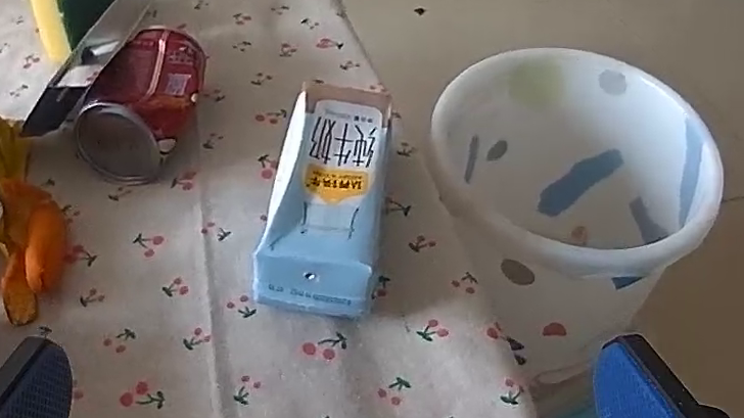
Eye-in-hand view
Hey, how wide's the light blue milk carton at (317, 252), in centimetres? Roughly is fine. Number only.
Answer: 5
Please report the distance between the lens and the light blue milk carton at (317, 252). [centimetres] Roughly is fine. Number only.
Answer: 24
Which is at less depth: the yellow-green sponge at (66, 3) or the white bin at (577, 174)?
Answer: yellow-green sponge
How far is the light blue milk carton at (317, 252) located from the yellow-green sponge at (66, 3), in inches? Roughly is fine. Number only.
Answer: 10
